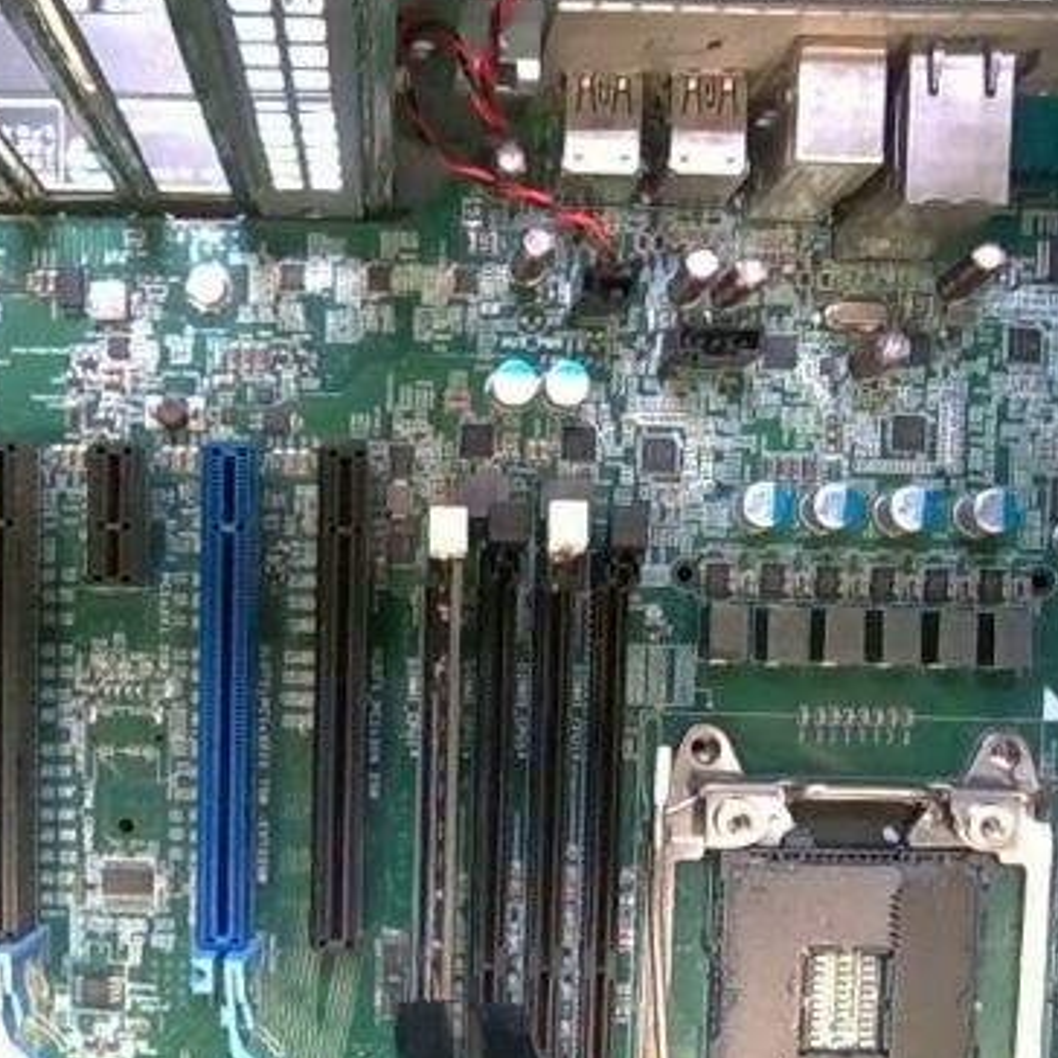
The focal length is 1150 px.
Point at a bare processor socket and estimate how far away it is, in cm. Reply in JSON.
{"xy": [853, 983], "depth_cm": 21.2}
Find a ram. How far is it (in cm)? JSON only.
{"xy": [472, 1050], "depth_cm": 13.4}
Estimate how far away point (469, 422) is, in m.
0.209
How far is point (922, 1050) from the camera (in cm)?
21.3
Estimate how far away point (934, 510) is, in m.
0.205
